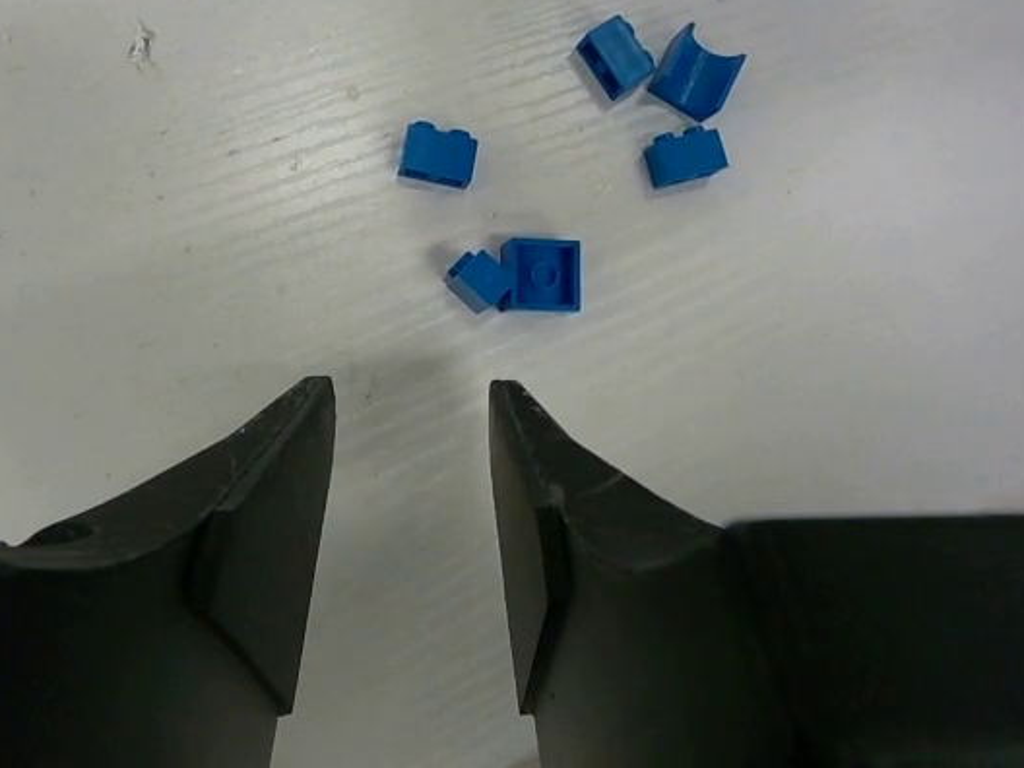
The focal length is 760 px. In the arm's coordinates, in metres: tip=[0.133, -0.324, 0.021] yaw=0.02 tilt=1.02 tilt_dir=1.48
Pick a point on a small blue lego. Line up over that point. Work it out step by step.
Small blue lego: pixel (611, 51)
Where the gripper would land: (411, 397)
Gap right in the picture ≈ 0.046 m
Gap up in the picture ≈ 0.077 m
Picture right, in the arm's axes = (cos(yaw), sin(yaw)) = (cos(0.02), sin(0.02)) = (1.000, 0.020)
Picture up, in the arm's axes = (-sin(yaw), cos(yaw)) = (-0.020, 1.000)
Move = gap right * picture right + gap up * picture up = 0.046 * (1.000, 0.020) + 0.077 * (-0.020, 1.000) = (0.044, 0.078) m
Goal = tip + move = (0.133, -0.324) + (0.044, 0.078) = (0.177, -0.246) m
Length of the move = sqrt(0.044^2 + 0.078^2) = 0.090 m
Lined up to begin with (within 0.02 m)? 0.090 >= 0.02, so no
